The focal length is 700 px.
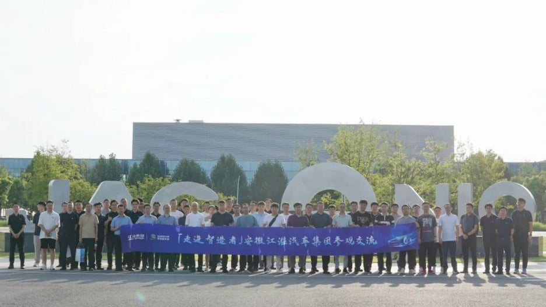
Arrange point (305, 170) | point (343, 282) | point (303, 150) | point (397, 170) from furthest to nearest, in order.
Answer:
point (303, 150) → point (397, 170) → point (305, 170) → point (343, 282)

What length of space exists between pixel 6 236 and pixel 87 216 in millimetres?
9054

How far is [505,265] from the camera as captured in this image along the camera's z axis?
19812mm

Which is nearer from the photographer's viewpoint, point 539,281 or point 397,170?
point 539,281

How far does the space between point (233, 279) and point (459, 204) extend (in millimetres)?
13435

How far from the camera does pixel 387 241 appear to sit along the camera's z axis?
17.9 meters

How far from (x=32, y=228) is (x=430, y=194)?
102 feet

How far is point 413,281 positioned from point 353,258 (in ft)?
20.2

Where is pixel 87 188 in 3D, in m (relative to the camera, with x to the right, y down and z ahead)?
(-15.55, 2.93, 58.69)

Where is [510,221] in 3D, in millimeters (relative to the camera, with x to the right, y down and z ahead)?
(6151, 1770, 18188)

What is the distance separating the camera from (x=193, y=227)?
1833 cm

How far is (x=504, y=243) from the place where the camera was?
18.0 metres

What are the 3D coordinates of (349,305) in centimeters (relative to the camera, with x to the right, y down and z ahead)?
(130, 259, 1191)

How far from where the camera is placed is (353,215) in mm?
18406

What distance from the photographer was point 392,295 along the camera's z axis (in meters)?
13.3

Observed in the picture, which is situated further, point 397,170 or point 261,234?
point 397,170

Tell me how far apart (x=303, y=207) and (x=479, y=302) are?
1371 cm

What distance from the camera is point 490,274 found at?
58.6 feet

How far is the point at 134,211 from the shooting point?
19.0 meters

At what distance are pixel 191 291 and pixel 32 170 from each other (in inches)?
2151

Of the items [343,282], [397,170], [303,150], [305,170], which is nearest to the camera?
[343,282]

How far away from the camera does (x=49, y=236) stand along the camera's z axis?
18656 millimetres

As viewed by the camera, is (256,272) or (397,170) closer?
(256,272)
